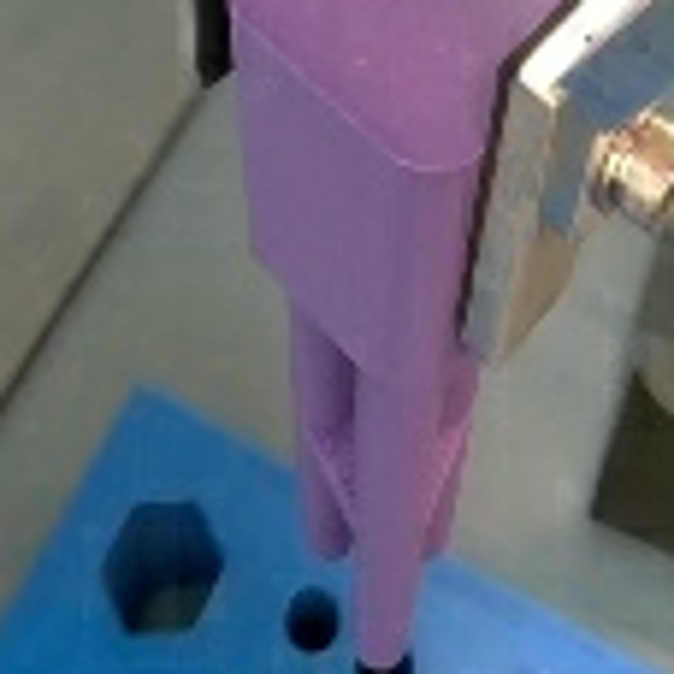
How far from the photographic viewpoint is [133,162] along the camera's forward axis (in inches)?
18.74

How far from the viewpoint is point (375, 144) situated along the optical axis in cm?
12.9

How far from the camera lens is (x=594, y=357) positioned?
42.5 centimetres

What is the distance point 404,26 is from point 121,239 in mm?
347

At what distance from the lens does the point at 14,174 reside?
1.362 ft

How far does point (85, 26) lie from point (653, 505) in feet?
1.01

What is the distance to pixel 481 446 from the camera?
0.40 m

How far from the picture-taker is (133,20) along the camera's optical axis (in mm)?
473

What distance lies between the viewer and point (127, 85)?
471 millimetres

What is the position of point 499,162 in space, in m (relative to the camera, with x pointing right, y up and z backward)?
(0.022, 0.018, -0.129)

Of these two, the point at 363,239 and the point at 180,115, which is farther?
the point at 180,115

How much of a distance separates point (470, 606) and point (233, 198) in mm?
225

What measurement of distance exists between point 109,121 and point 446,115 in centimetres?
36.2

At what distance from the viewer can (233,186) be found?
47.9cm

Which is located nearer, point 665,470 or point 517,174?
point 517,174

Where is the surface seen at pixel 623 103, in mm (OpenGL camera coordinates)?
(35, 21, -114)

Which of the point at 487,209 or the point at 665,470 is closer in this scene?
the point at 487,209

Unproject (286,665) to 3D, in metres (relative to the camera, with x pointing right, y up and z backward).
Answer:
(-0.017, -0.081, -0.303)

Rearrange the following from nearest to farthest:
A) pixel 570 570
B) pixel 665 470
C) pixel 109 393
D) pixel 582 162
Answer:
pixel 582 162 → pixel 665 470 → pixel 570 570 → pixel 109 393

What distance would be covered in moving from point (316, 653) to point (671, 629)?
139 millimetres

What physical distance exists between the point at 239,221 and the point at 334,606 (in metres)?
0.19

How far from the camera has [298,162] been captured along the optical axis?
0.481 feet

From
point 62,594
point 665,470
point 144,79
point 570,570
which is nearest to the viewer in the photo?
point 62,594
